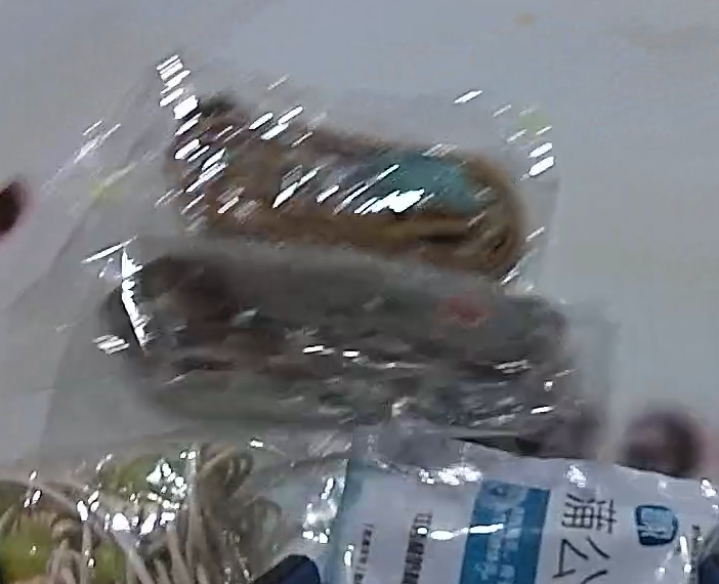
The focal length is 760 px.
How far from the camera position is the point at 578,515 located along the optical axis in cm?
13.1

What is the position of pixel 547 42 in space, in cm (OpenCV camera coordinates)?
(6.4, -9.2, 26.0)

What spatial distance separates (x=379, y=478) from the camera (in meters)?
0.14

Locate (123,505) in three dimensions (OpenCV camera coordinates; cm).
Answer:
(-5.6, 4.7, 16.6)

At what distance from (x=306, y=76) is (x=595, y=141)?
0.11 m

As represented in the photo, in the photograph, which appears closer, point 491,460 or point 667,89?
point 491,460

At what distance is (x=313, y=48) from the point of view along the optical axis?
11.15 inches

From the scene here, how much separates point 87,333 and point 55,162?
9.1 cm

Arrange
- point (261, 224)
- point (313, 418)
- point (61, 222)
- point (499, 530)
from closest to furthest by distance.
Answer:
point (499, 530), point (313, 418), point (261, 224), point (61, 222)

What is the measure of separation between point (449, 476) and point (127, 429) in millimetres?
102

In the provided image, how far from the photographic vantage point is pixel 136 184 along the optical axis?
10.22 inches

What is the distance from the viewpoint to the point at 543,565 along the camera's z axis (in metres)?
0.13

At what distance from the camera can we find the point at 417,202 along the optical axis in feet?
0.69

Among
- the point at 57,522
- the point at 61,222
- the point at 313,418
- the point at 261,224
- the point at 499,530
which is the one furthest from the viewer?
the point at 61,222

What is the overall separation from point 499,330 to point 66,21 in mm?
291

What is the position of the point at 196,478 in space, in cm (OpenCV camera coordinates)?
(-3.9, 4.2, 17.2)

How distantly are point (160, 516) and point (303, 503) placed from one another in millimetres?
33

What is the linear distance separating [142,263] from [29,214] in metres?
0.07

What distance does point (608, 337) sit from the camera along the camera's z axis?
7.33 inches

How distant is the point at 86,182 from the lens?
0.875ft

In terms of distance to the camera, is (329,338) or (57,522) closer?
(57,522)

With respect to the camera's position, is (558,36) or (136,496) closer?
(136,496)

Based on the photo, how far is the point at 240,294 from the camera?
0.20 m
